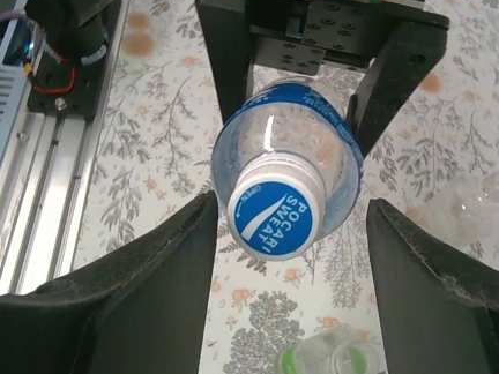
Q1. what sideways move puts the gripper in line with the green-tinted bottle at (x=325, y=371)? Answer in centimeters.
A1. I'd say 2.1 centimeters to the right.

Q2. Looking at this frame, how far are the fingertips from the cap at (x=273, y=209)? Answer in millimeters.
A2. About 12 millimeters.

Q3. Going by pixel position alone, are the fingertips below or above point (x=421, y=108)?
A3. The fingertips appear below point (x=421, y=108) in the picture.

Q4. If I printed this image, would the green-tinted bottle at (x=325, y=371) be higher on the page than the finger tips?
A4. No.

